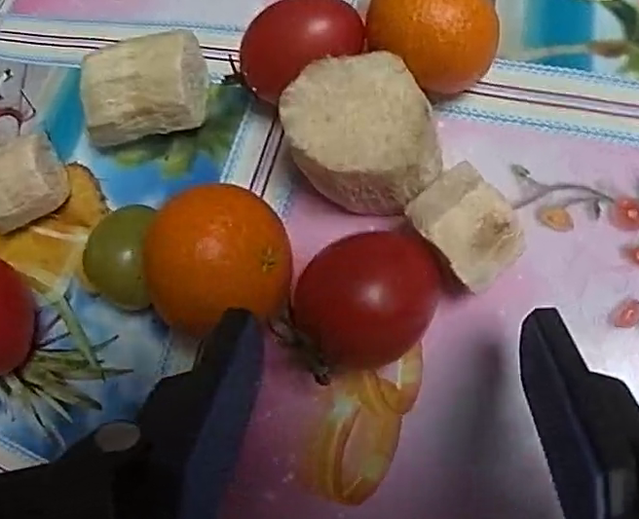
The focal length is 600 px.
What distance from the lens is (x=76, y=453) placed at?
0.077 meters

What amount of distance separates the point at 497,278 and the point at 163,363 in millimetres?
86

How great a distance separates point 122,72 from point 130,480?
0.372 ft

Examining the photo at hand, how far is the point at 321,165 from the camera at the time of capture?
0.129 metres

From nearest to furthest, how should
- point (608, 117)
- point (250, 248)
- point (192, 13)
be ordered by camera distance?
point (250, 248), point (608, 117), point (192, 13)

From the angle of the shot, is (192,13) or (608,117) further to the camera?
(192,13)

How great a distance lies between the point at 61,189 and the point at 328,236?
0.264ft

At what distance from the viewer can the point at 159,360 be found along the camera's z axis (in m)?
0.150

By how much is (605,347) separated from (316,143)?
82 millimetres

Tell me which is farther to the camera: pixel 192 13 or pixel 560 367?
pixel 192 13

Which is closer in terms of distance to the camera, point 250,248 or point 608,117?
point 250,248

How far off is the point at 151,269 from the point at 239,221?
0.075 feet

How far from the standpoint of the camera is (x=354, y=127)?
0.130 m

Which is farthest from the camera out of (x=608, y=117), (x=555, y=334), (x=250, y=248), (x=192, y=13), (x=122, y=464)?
(x=192, y=13)

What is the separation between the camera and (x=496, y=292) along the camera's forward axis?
5.46 inches

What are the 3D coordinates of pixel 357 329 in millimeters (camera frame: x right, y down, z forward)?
(7, 14, 119)

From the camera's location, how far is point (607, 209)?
139 mm

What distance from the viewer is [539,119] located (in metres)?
0.150

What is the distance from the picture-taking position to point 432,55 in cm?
13.7

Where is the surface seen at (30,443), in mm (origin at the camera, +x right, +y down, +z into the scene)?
(-81, 53, 149)

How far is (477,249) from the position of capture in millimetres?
122

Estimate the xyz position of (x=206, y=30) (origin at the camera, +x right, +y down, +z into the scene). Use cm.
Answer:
(-3.8, -7.3, 18.2)
